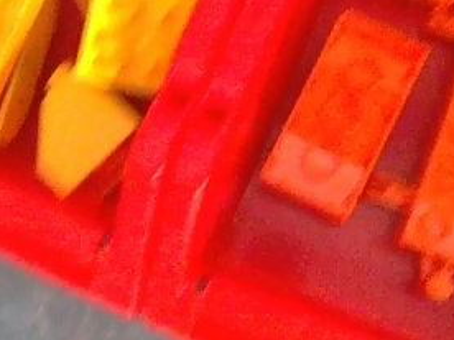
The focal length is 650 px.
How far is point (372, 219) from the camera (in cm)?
21.7
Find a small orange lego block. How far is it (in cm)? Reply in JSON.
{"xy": [328, 148], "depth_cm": 21.1}
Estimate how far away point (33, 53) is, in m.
0.219
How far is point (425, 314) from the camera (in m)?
0.209
